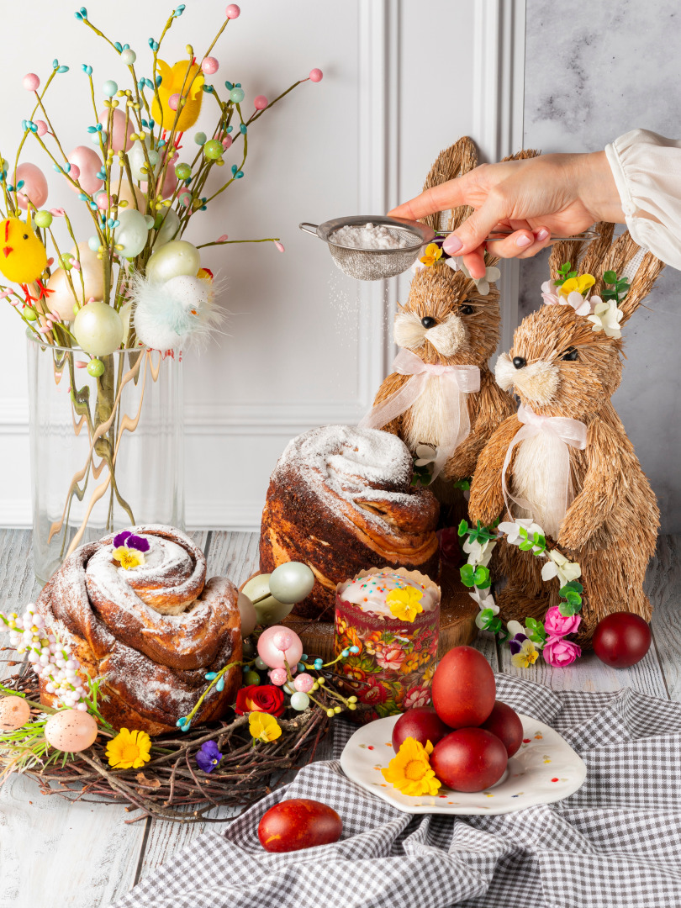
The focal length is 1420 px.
Operator: Is the width of the floral paper wrapper above 3 centimeters? Return a boolean.
Robot: true
Operator: The glass vase — real length in cm? Tell me briefly.
Robot: 22.0 centimeters or so.
Operator: What's the spatial distance between the glass vase at (102, 446) and the flower garland at (551, 568) in cm? Tell me briefly.
Robot: 40.8 centimeters
Operator: Ignore everything else; how wide is the braided sweet bread at (148, 629) in cm? Tell me briefly.
Robot: It measures about 15.3 centimeters.
Operator: Measure the white scalloped plate for me, longest side. (Unit: cm) Tell me briefly.
Robot: My estimate is 17.2 centimeters.
